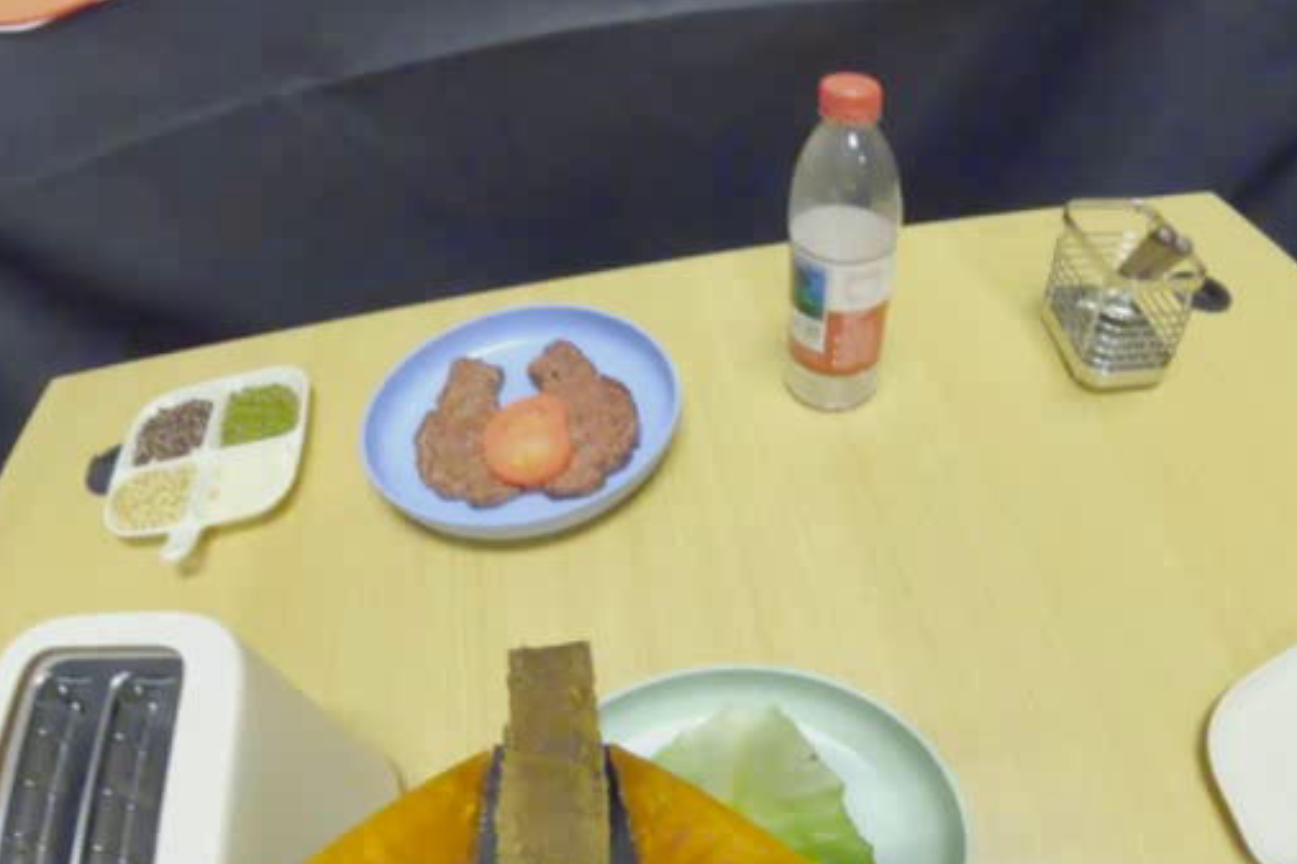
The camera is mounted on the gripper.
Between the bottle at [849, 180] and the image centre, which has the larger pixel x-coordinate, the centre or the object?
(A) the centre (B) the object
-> B
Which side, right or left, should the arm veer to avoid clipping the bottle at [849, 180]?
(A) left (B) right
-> A
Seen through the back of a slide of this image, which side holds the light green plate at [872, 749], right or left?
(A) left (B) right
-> A
